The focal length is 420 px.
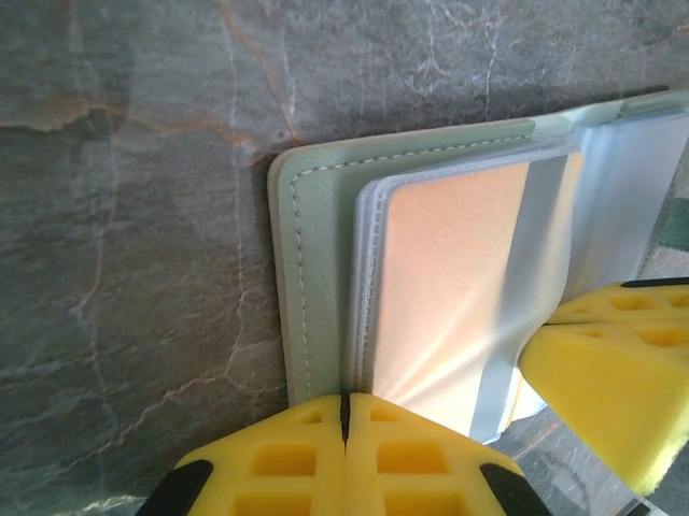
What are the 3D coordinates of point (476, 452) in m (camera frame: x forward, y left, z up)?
(0.066, -0.021, -0.030)

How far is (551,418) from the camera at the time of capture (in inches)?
7.45

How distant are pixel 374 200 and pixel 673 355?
7.6cm

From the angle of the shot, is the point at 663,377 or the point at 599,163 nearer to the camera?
the point at 663,377

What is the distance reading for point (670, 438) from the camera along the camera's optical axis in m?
0.089

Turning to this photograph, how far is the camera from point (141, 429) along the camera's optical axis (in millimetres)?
70

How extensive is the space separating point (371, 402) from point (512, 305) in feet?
0.145

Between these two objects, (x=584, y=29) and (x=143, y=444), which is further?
(x=584, y=29)

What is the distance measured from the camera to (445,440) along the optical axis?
70mm

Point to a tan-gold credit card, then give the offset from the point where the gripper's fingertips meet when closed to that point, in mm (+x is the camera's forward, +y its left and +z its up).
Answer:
(452, 270), offset (-8, -22, 32)

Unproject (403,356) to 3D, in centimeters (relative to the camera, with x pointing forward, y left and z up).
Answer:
(8.8, -1.3, -2.0)

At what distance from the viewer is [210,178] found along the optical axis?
0.201 ft

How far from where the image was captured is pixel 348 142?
0.070 meters

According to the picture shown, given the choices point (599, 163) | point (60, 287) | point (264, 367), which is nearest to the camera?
point (60, 287)

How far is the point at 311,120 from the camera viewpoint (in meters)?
0.067

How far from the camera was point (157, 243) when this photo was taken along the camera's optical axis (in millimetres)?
60

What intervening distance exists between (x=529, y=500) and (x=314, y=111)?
0.063 meters

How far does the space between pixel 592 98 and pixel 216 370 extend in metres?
0.116
